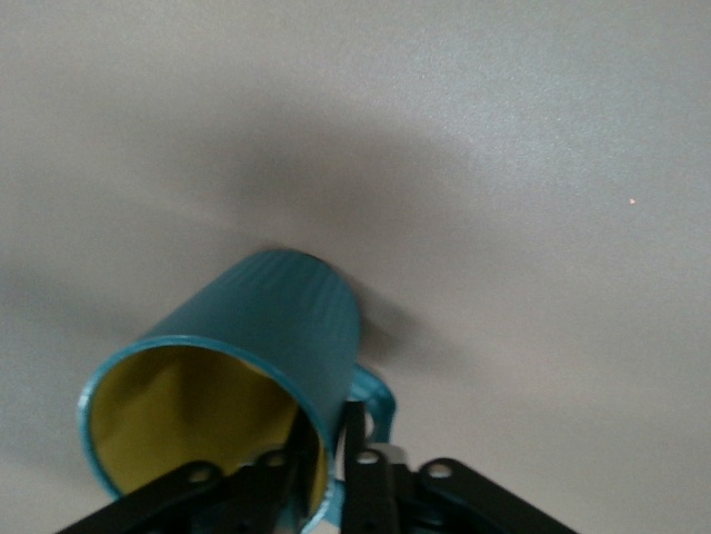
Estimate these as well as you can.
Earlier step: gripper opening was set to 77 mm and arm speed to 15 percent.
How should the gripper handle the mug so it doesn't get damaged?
Pinch the wall or handle gently but firmly, and lift it slowly without squeezing too hard.
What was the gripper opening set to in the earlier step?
The gripper opening was set to 77 mm.
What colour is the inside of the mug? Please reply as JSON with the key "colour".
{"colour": "yellow"}
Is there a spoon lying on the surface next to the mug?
No, there's no spoon.
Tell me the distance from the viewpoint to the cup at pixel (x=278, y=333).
The cup at pixel (x=278, y=333) lies at roughly 13 cm from the camera.
